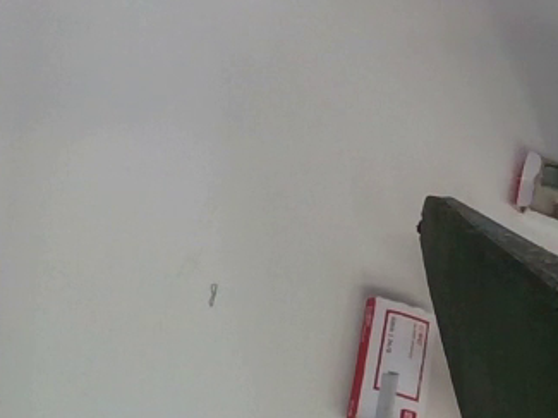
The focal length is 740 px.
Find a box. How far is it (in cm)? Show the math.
Position in the image: (387, 393)
Opposite edges: (355, 362), (425, 374)
Size in pixels = sqrt((425 - 355)^2 + (374 - 362)^2) = 71 px
Real size ≈ 3.8 cm
Distance from the camera = focal length * real size / size in pixels = 740 * 3.8 / 71 = 39.6 cm
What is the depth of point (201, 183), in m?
0.428
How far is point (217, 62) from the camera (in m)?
0.458
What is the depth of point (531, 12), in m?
0.507
